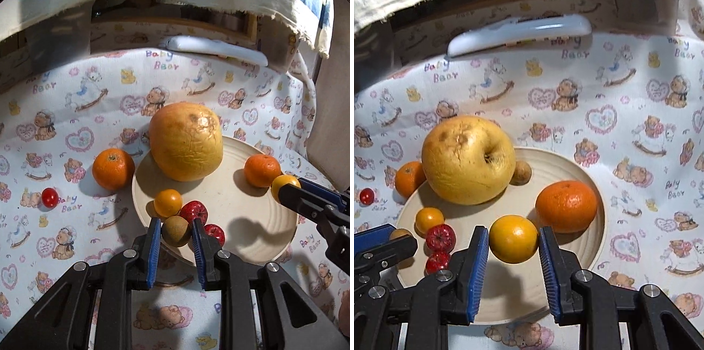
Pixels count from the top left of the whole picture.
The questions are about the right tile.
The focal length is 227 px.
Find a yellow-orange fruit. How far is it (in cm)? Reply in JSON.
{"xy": [513, 238], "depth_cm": 11.8}
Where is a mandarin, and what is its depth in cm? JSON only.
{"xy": [566, 206], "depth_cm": 16.4}
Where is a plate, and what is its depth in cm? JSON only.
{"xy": [601, 220], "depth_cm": 16.5}
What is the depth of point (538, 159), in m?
0.248
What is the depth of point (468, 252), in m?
0.092
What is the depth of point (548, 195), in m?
0.176
